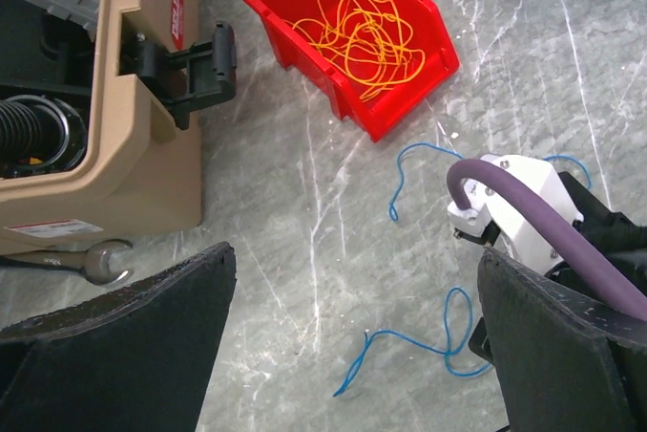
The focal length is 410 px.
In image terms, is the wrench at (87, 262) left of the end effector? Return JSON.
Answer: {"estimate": true}
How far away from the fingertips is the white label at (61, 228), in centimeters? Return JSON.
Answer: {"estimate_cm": 31.3}
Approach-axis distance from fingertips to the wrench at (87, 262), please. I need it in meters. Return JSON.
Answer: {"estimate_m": 0.117}
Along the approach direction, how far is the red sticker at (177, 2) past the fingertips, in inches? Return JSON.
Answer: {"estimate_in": 12.5}
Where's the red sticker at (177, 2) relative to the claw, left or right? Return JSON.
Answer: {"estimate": "left"}
